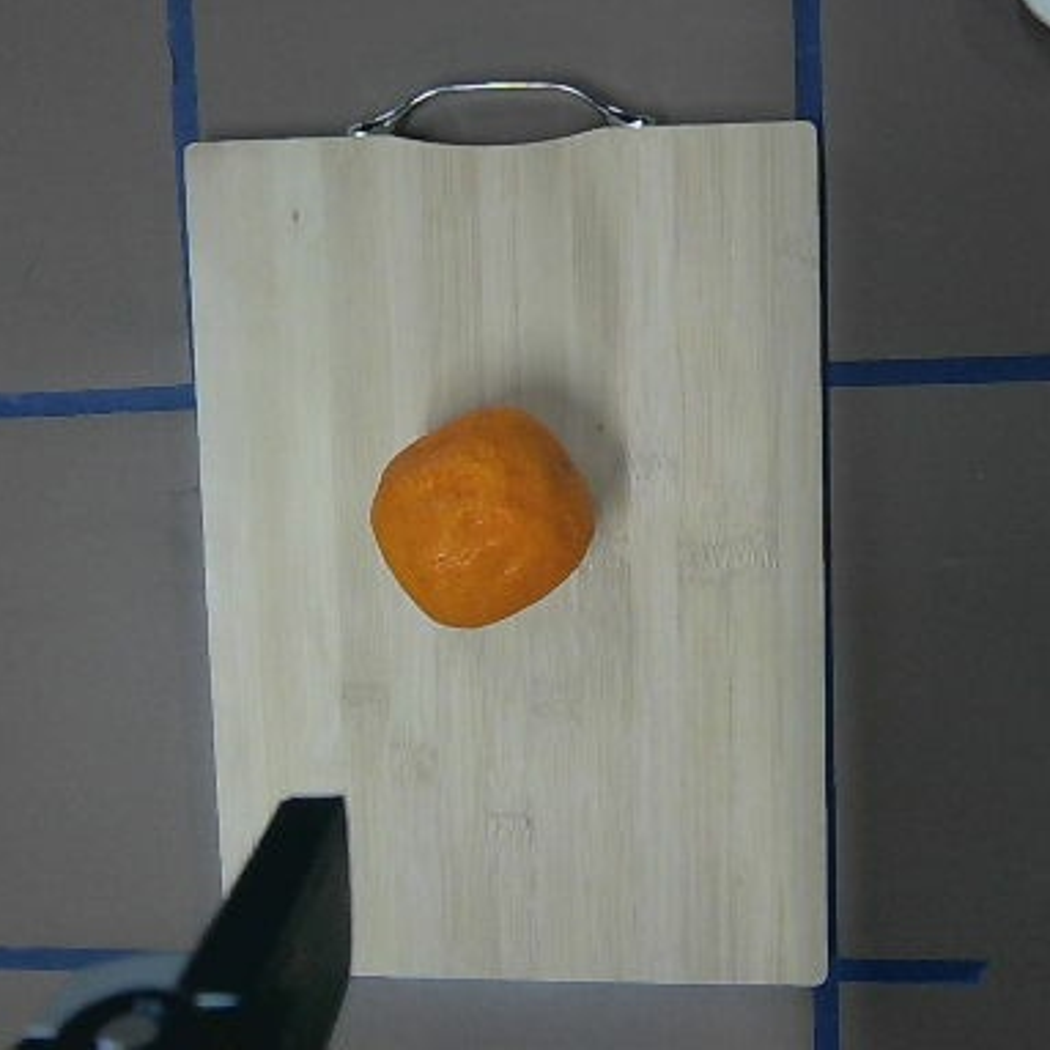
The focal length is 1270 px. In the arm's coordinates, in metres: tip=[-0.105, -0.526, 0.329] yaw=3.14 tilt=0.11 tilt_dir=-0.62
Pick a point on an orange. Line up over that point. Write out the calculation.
Orange: at (483, 516)
Where the gripper would land: (735, 502)
Gap right in the picture ≈ -0.083 m
Gap up in the picture ≈ 0.006 m
Picture right, in the arm's axes = (cos(yaw), sin(yaw)) = (cos(3.14), sin(3.14)) = (-1.000, 0.002)
Picture up, in the arm's axes = (-sin(yaw), cos(yaw)) = (-0.002, -1.000)
Move = gap right × picture right + gap up × picture up = -0.083 × (-1.000, 0.002) + 0.006 × (-0.002, -1.000) = (0.083, -0.006) m
Goal = tip + move = (-0.105, -0.526) + (0.083, -0.006) = (-0.022, -0.532) m
Distance to move = √(0.083² + (-0.006)²) = 0.083 m
Lined up to begin with (within 0.02 m)? 0.083 ≥ 0.02, so no
